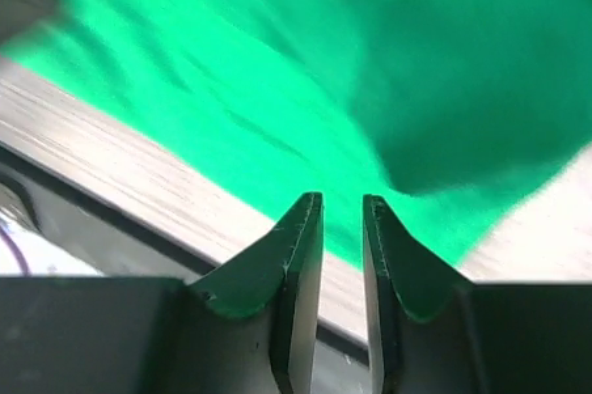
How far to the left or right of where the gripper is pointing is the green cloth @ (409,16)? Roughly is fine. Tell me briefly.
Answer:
About 20 mm to the right, I think.
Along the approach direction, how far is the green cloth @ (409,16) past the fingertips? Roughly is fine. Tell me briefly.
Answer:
Still 44 mm.
